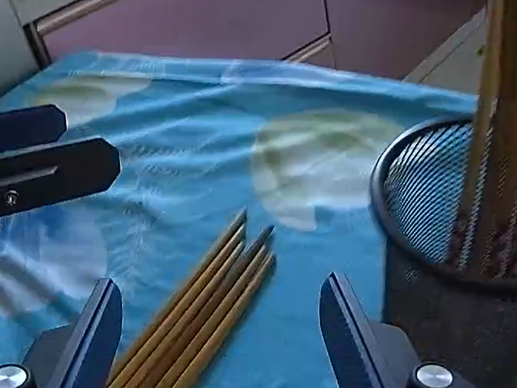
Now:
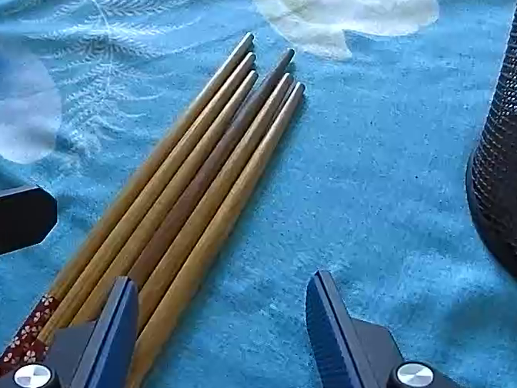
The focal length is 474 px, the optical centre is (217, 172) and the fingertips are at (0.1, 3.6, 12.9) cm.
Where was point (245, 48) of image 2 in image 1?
[240, 220]
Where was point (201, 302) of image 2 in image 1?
out of view
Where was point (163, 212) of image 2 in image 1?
[170, 342]
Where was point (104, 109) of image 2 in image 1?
[137, 263]
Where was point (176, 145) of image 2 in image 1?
[185, 295]
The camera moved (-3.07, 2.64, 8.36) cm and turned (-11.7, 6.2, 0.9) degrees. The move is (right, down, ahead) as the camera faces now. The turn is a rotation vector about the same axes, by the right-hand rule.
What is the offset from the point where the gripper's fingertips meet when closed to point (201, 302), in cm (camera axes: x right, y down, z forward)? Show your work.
Same point in image 1: out of view, so can't triangulate
Depth by eye: about 13.8 cm
Right of the camera = (x - centre x) * depth / focal length = (201 - 217) * 13.8 / 474 = -0.5 cm
Down from the camera = (y - centre y) * depth / focal length = (302 - 172) * 13.8 / 474 = 3.8 cm
Offset = (right, down, depth) - fingertips = (-0.5, 3.8, 13.8) - (0.1, 3.6, 12.9) = (-0.6, 0.2, 0.9) cm
Between the fingers? maybe
